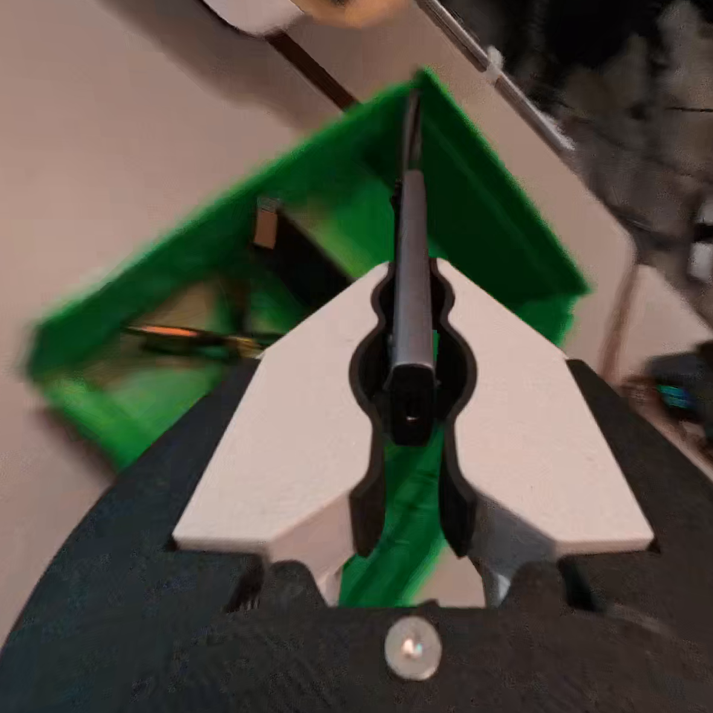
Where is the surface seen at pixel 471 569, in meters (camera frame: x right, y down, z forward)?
(0.095, 0.166, 0.398)

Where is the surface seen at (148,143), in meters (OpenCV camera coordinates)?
(-0.136, -0.145, 0.330)

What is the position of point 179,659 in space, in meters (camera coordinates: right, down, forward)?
(-0.017, 0.030, 0.054)

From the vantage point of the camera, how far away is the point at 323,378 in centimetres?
9.2

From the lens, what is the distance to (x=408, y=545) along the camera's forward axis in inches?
11.08

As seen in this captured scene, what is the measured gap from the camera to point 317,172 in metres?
0.34

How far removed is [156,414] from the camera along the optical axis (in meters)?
0.31

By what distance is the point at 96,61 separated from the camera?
322 mm

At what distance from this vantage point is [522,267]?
38.1 cm

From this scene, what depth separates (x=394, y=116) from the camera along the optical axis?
35.2 centimetres

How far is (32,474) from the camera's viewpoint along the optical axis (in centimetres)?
28.2

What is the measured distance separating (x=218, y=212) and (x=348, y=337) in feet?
0.57

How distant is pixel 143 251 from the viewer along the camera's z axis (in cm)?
22.1
